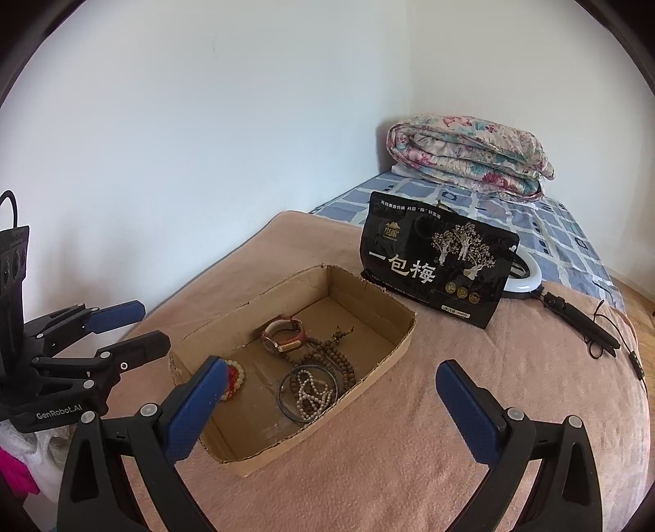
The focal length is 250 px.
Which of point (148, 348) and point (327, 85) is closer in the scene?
point (148, 348)

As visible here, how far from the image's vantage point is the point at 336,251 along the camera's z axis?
1.674 feet

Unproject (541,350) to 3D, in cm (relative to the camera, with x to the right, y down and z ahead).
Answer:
(33.0, 10.2, 27.8)

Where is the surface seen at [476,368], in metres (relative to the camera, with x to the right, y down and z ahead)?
(0.193, 0.110, 0.277)

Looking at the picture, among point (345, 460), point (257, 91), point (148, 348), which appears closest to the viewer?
point (148, 348)

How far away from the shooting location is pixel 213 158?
1.363 ft

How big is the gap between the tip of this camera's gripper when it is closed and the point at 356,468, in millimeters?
164

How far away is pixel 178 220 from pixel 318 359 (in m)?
0.358

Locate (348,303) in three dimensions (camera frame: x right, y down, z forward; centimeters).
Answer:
(2.8, 2.8, 36.8)

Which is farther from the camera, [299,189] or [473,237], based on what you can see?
[299,189]

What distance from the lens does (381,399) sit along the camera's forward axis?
0.858 feet

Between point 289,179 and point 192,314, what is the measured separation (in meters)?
0.427

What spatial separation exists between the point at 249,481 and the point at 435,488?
0.612 feet

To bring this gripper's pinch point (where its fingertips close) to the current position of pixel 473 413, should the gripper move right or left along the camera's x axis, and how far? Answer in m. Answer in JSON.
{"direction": "right", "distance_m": 0.051}

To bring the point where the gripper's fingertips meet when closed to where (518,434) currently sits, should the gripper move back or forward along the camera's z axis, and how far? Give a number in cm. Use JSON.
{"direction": "back", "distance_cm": 7.8}

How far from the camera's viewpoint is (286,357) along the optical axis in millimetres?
302

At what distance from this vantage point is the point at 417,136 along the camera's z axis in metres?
0.873

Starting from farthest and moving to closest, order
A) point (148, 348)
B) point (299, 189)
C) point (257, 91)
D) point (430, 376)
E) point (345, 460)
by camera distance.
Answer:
point (299, 189) > point (257, 91) > point (430, 376) > point (345, 460) > point (148, 348)

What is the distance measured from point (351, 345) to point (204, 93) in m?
0.512

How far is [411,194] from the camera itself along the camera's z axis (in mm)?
815

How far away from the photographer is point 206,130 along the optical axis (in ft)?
1.221

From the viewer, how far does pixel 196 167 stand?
1.288ft

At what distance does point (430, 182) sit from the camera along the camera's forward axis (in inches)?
37.58

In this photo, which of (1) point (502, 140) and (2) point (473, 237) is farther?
(1) point (502, 140)

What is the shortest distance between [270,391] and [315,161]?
638 mm

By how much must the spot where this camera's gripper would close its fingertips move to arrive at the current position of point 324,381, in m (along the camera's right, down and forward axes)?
(-0.007, 0.075, 0.147)

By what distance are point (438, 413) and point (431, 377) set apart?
0.167 feet
